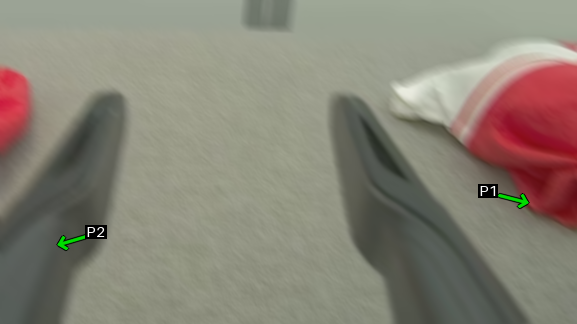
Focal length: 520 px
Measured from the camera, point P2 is 7.5 cm away.
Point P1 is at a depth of 32.6 cm.
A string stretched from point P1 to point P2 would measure 30.4 cm.
